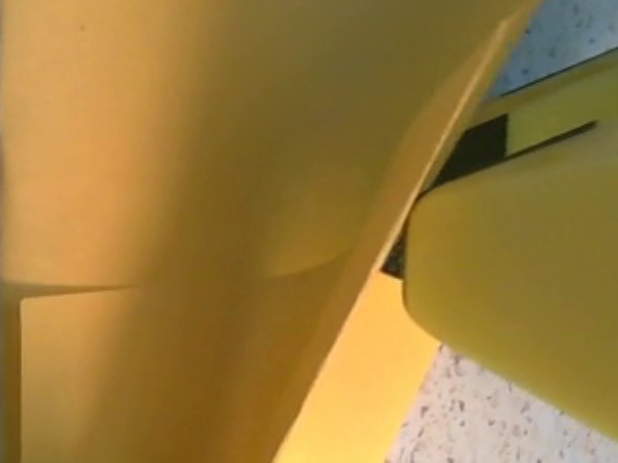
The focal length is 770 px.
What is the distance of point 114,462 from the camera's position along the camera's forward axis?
0.283ft

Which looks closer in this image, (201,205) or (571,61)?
(201,205)

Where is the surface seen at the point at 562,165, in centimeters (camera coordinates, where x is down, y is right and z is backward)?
(-0.6, 2.3, -7.4)

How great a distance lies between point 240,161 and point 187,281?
1.8 cm

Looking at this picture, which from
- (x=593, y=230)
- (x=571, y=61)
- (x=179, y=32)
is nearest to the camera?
(x=593, y=230)

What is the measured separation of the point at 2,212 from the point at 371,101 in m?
0.056

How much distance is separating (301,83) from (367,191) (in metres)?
0.018

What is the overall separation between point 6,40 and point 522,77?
127mm

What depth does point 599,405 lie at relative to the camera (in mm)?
73

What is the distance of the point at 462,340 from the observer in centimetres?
8.3

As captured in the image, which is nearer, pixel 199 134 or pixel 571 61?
pixel 199 134

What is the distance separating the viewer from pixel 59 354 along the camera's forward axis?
0.081 m

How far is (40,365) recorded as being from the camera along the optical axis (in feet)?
0.260

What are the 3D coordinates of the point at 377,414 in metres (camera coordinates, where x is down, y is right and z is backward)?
(0.031, 0.011, -0.130)

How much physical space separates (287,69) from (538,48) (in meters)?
0.094

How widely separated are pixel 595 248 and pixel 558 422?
0.127 metres

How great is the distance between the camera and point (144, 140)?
9.1 centimetres

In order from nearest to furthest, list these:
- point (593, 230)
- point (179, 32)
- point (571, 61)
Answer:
point (593, 230) < point (179, 32) < point (571, 61)

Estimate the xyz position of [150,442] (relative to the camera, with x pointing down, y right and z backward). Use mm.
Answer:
(26, -19, -90)

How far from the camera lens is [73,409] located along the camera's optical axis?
8.2 cm

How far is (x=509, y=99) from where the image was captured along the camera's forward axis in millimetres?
128

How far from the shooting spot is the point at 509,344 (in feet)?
0.260
